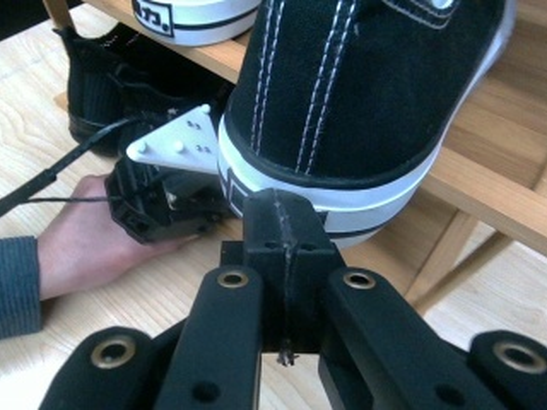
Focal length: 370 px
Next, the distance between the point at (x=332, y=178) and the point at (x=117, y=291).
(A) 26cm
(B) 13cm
(A)
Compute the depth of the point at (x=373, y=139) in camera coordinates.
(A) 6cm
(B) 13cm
(B)
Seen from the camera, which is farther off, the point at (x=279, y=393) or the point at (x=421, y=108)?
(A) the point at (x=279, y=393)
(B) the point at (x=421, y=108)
(A)
